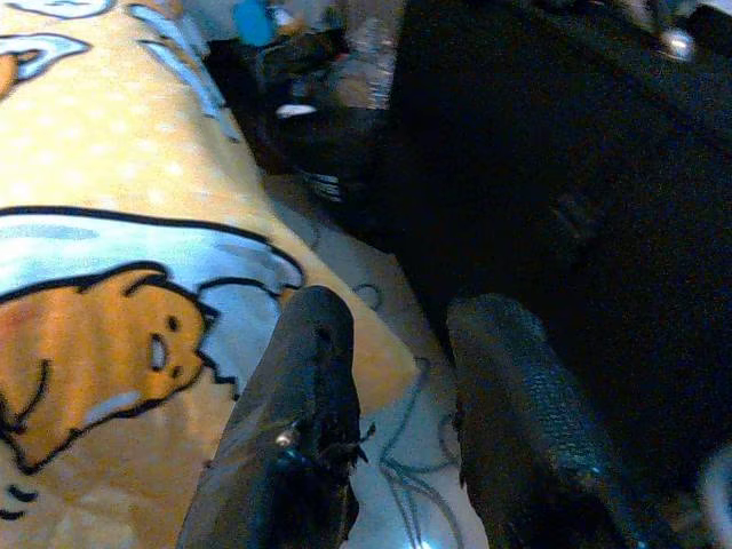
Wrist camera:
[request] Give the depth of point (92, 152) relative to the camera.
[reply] It's about 31.7 centimeters away.
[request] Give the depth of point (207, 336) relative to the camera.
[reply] It's about 32.6 centimeters away.
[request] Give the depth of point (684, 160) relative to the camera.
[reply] It's about 36.3 centimeters away.
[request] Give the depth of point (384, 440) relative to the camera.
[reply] It's about 81.3 centimeters away.
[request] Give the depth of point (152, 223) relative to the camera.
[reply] It's about 30.4 centimeters away.
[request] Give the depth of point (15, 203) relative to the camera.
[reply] It's about 28.3 centimeters away.
